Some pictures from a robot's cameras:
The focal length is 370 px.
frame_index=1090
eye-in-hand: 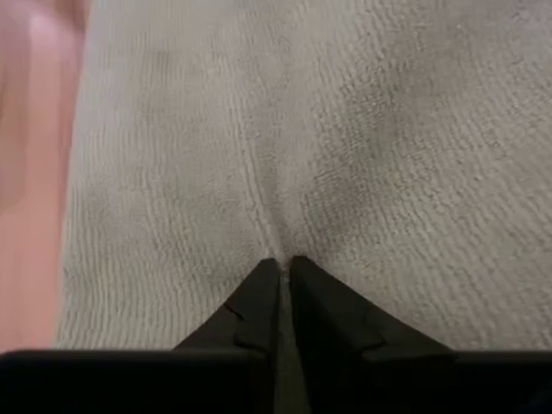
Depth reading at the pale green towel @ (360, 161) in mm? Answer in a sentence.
It's 114 millimeters away.
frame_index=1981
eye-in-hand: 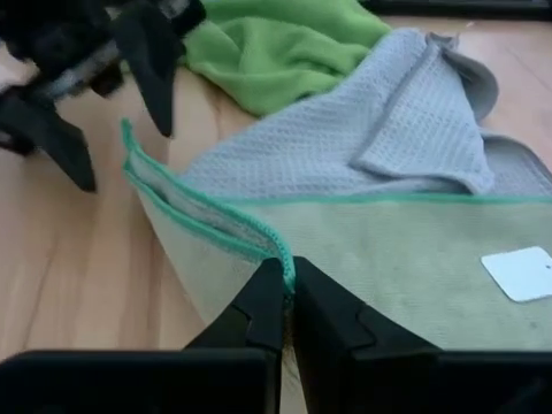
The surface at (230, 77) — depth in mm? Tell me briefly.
Roughly 348 millimeters.
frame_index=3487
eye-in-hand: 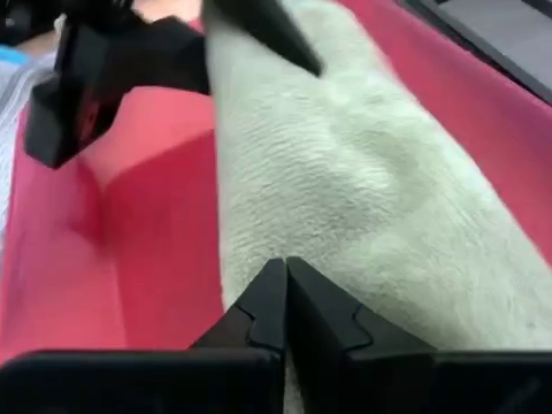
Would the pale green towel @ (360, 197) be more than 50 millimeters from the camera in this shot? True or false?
true
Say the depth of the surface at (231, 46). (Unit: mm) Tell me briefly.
152 millimeters, roughly.
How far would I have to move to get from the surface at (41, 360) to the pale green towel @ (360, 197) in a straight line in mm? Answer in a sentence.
They're about 94 millimeters apart.
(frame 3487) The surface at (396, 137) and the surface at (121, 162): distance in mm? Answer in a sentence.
It's about 192 millimeters.
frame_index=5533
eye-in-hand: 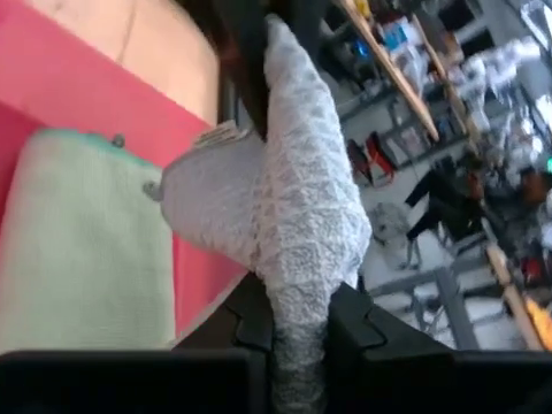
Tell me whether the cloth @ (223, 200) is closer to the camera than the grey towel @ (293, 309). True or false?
false
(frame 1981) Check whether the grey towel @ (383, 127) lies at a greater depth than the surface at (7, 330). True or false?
true
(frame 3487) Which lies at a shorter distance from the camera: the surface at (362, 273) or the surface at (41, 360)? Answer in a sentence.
That would be the surface at (41, 360).
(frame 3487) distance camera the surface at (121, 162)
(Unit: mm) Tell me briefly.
Maybe 249 millimeters.
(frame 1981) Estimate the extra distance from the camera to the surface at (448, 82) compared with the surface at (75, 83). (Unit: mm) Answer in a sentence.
That's about 125 millimeters.
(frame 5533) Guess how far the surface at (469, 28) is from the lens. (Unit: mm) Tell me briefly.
Looks like 3826 millimeters.
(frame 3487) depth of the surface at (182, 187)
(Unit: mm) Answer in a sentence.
The surface at (182, 187) sits about 229 millimeters away.
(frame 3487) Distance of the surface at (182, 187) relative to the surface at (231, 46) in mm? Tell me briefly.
103 millimeters or so.
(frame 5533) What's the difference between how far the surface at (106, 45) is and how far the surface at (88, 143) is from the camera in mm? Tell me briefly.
112 millimeters, approximately.
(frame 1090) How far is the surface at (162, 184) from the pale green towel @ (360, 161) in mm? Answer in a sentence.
That's roughly 72 millimeters.
